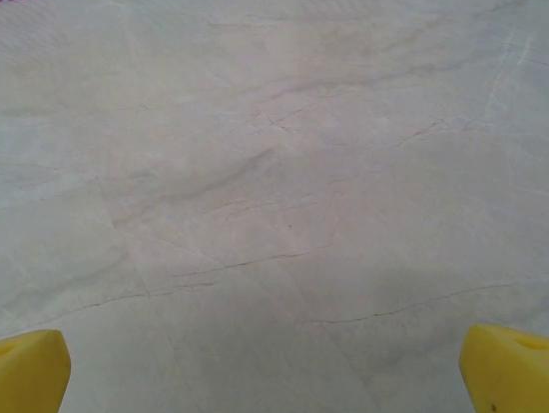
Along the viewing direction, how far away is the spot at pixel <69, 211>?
20.5 centimeters
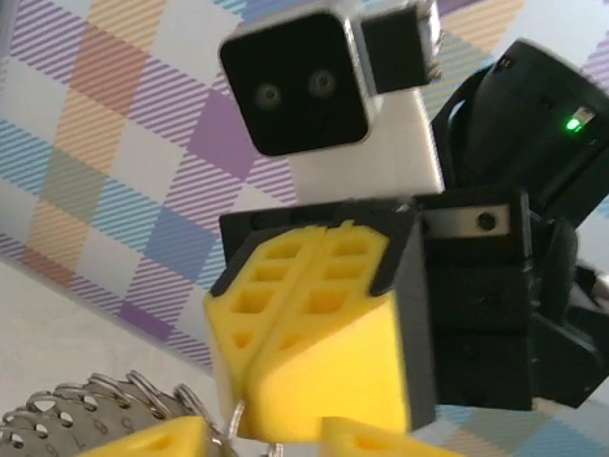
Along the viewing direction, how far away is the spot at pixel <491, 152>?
21.6 centimeters
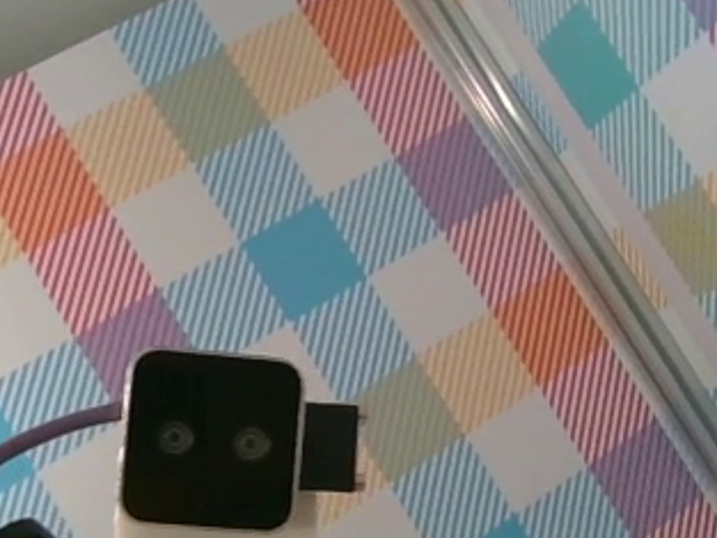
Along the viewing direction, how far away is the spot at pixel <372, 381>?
83.6 centimeters
